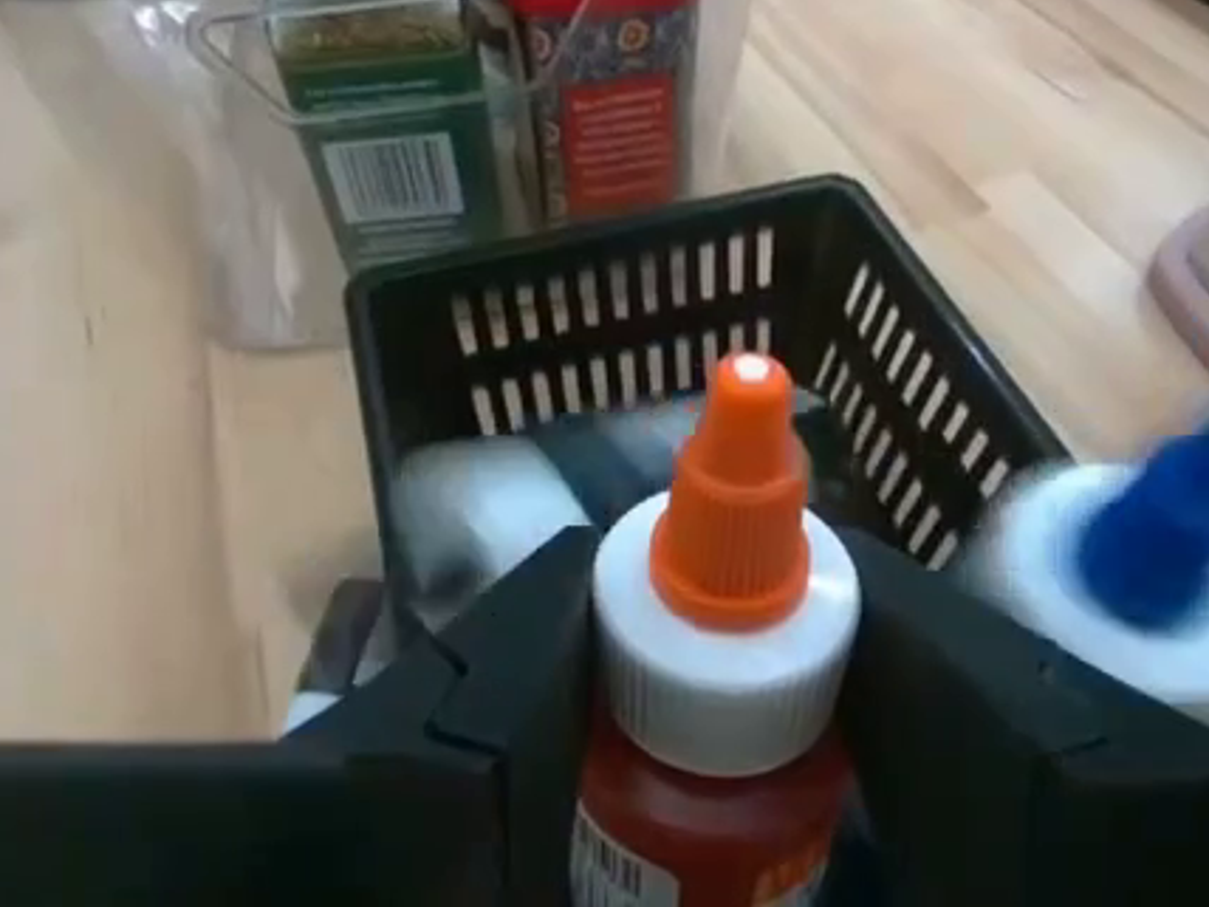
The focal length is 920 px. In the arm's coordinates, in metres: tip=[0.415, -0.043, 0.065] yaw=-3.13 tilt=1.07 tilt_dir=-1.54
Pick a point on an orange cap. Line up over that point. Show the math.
Orange cap: at (733, 529)
Going straight down, the gripper lands at: (730, 562)
Offset right in the picture ~ -0.001 m
Offset up in the picture ~ -0.013 m, after correcting for the viewing angle (in raw pixels, the point is above the landing spot)
Picture right, in the arm's axes = (cos(yaw), sin(yaw)) = (cos(-3.13), sin(-3.13)) = (-1.000, -0.012)
Picture up, in the arm's axes = (-sin(yaw), cos(yaw)) = (0.012, -1.000)
Move = offset right * picture right + offset up * picture up = -0.001 * (-1.000, -0.012) + (-0.013) * (0.012, -1.000) = (0.001, 0.013) m
Goal = tip + move = (0.415, -0.043) + (0.001, 0.013) = (0.416, -0.030) m
Length of the move = sqrt(0.001**2 + 0.013**2) = 0.013 m
Lined up before the move (within 0.02 m)? 0.013 < 0.02, so yes
